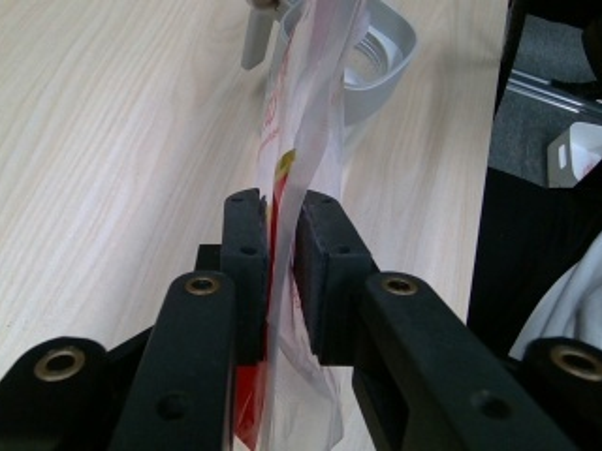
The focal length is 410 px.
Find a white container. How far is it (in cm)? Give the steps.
Pixel: (582, 145)
Opposite edges: (548, 179), (601, 126)
Apparent size = sqrt((601 - 548)^2 + (179 - 126)^2) = 75 px
Physical size ≈ 19.6 cm
Depth = focal length * physical size / apparent size = 410 * 19.6 / 75 = 107.1 cm
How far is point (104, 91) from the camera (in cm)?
33.5
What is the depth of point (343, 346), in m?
0.085
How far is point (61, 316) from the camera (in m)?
0.263
